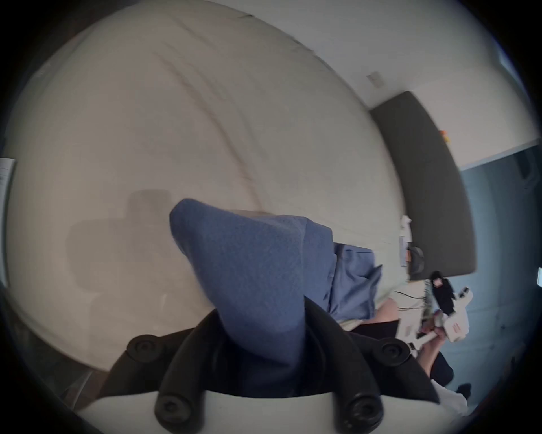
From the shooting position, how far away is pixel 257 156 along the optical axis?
0.800 ft

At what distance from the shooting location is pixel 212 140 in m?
0.204

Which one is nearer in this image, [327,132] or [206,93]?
[206,93]

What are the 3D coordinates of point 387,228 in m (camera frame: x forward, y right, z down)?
(0.541, 0.471, 0.044)

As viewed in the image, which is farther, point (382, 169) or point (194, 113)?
point (382, 169)

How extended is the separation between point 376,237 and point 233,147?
1.636 feet

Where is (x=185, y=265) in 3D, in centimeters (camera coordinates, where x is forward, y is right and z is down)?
(16.0, -9.7, 5.3)

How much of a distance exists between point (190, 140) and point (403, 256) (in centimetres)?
99.9

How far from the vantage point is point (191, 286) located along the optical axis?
6.23 inches

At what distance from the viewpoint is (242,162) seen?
0.226 metres

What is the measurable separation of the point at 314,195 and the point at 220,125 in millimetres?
210

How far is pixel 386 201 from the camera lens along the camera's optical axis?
1.956 feet

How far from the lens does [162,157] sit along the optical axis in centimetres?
16.2

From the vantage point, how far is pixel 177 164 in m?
0.172

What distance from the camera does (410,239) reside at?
79.8 centimetres

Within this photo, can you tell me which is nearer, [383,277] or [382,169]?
[383,277]

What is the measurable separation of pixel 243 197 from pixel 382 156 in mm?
996
